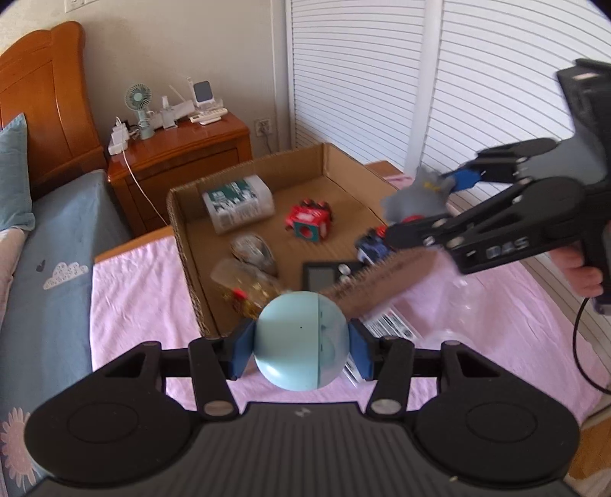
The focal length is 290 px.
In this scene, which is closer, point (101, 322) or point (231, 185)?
point (101, 322)

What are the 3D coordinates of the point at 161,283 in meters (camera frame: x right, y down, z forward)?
(-0.179, 0.034, 0.327)

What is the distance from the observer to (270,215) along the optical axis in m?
0.379

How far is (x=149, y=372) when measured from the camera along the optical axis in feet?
0.233

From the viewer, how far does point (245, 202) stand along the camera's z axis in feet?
1.138

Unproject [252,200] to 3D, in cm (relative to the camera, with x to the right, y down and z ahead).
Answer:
(-6.3, -7.1, 34.9)

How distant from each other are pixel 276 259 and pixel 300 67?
3.435 ft

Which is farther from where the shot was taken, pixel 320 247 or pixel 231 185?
pixel 231 185

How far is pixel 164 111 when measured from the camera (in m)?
0.838

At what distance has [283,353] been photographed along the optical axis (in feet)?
0.410

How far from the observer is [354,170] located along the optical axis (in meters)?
0.383

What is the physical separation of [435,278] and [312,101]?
0.995 m

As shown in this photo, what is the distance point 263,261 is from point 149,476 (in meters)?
0.276

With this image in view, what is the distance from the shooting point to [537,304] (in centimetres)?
27.7

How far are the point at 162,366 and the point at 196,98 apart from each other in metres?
1.007

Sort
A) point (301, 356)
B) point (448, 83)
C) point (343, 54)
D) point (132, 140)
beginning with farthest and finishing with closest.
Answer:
point (132, 140) > point (343, 54) > point (448, 83) > point (301, 356)

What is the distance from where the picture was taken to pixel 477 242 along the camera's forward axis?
119mm

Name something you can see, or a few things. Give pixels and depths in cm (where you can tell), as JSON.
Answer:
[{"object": "pink cloth", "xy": [138, 291], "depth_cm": 31.9}, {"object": "small black scale", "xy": [325, 273], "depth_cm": 30.6}, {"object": "cardboard box", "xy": [191, 245]}, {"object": "pale blue egg-shaped case", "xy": [298, 340], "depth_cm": 12.5}]
